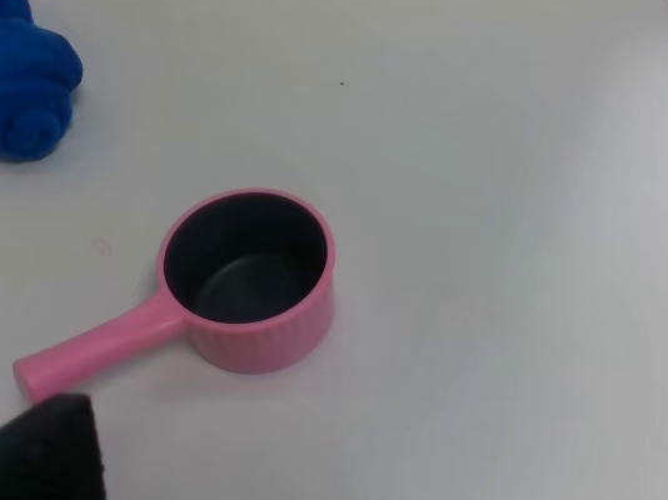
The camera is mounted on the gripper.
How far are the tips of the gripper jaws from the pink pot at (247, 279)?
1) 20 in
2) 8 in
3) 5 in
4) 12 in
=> 4
